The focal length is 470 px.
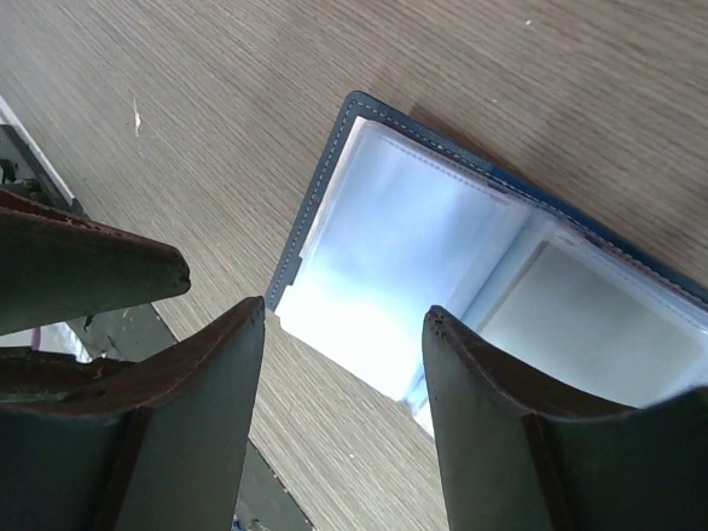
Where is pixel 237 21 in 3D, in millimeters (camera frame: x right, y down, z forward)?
(-57, -120, 227)

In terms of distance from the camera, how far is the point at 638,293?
137 mm

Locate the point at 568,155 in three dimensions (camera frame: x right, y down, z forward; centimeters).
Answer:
(6.9, -3.5, 15.0)

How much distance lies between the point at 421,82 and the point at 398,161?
3.7cm

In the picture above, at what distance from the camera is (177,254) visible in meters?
0.14

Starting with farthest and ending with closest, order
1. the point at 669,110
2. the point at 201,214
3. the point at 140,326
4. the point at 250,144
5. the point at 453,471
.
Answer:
the point at 140,326
the point at 201,214
the point at 250,144
the point at 669,110
the point at 453,471

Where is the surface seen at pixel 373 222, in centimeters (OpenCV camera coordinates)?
(0.7, -1.5, 17.0)

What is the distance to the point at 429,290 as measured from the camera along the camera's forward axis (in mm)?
171

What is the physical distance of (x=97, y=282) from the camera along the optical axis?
0.13m

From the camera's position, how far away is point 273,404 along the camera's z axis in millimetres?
259

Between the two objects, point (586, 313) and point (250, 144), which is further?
point (250, 144)

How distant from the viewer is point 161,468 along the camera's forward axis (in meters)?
0.07

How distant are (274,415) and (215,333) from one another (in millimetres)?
163

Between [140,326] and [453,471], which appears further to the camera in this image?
[140,326]

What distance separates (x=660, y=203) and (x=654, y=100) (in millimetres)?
30

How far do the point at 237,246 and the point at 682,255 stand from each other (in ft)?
0.65

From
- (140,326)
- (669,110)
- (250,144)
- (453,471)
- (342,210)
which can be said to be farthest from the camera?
(140,326)

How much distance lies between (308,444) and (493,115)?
7.20 inches

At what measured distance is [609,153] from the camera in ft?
0.47

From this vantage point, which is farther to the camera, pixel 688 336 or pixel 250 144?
pixel 250 144

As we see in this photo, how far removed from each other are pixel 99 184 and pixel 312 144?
204 mm

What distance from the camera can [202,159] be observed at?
0.26 metres

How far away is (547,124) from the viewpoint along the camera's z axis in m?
0.15
